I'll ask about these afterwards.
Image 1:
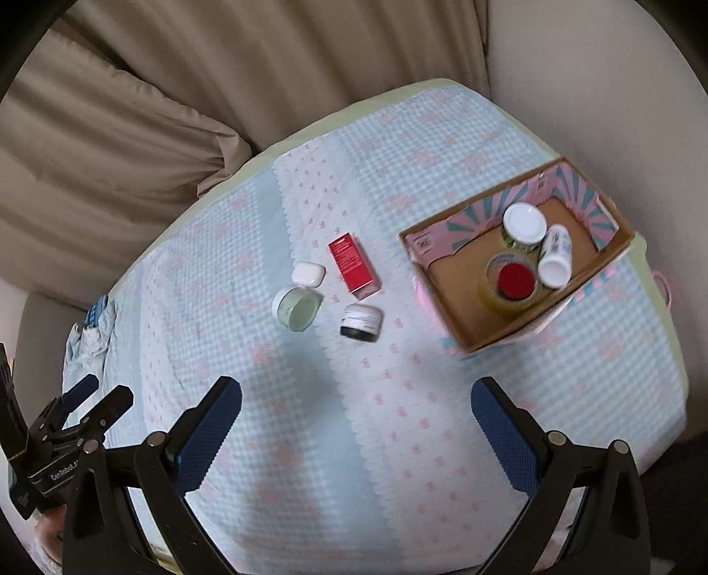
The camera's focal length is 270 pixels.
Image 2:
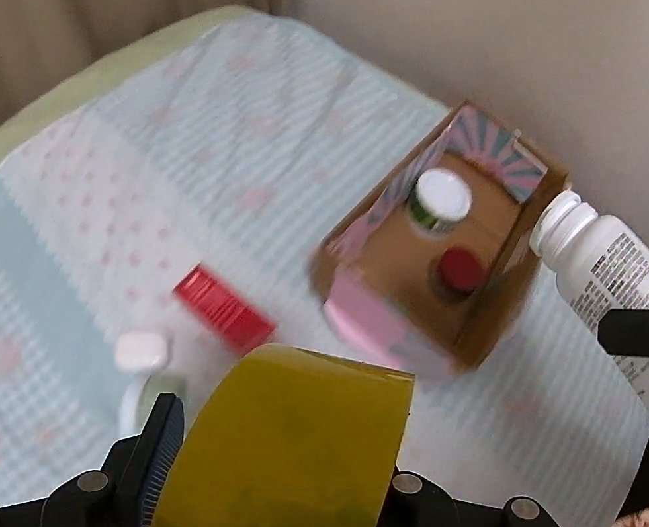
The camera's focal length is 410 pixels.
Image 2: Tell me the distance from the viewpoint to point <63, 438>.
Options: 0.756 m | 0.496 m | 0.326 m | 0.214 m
0.326 m
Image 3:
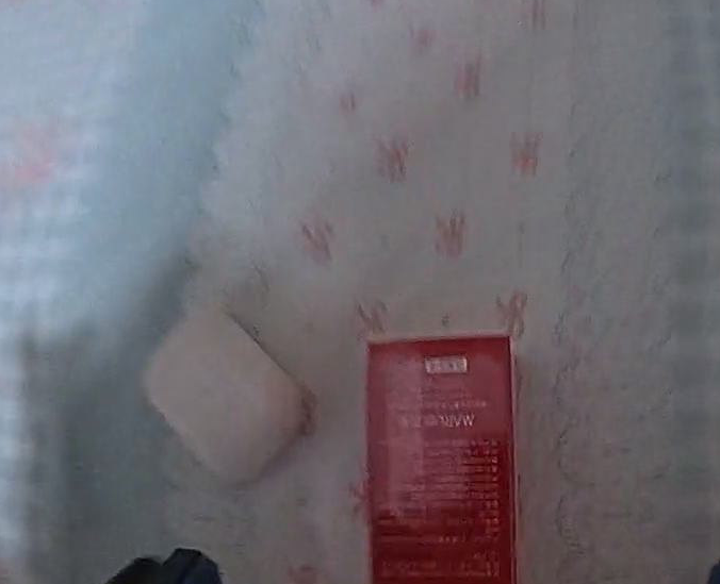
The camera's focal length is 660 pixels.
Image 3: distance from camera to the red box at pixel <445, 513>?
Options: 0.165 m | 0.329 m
0.165 m
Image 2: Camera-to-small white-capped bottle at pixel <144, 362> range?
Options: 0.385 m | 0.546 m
0.385 m
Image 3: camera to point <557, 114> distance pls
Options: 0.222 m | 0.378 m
0.222 m
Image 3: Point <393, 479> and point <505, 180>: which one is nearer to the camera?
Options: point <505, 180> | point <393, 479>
point <393, 479>
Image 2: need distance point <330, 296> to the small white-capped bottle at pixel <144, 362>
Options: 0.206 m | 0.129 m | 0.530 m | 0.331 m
0.206 m
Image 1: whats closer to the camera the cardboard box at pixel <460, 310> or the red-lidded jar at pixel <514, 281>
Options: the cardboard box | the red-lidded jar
the red-lidded jar
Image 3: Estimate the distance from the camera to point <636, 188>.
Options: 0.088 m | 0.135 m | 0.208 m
0.208 m
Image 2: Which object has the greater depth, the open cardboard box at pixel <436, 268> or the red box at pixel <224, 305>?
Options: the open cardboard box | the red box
the open cardboard box
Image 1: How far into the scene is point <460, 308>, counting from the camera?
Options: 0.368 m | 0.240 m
0.368 m
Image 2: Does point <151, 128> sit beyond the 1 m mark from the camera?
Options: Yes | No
No
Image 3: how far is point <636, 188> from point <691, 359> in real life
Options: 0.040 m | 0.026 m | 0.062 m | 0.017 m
0.062 m
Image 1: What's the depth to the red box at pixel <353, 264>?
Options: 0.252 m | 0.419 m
0.419 m
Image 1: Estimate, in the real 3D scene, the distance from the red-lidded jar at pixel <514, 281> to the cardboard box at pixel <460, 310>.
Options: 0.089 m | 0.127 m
0.089 m
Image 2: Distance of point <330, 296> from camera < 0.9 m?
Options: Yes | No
Yes
